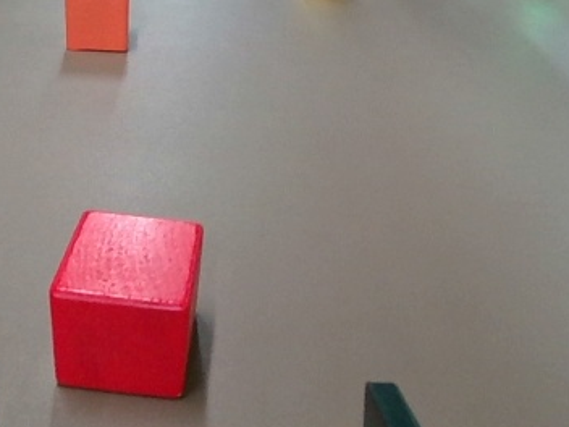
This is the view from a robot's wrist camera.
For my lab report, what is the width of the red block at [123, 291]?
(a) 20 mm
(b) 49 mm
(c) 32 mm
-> (b)
